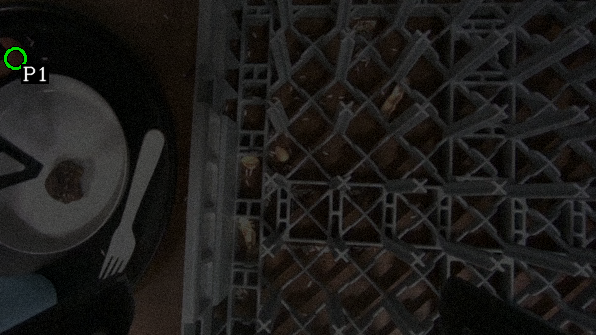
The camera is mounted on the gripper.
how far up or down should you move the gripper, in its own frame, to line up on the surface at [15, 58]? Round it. 5 centimeters up
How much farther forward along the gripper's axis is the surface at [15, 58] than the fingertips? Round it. Approx. 28 centimeters
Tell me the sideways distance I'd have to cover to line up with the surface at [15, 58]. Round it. 28 centimeters to the left
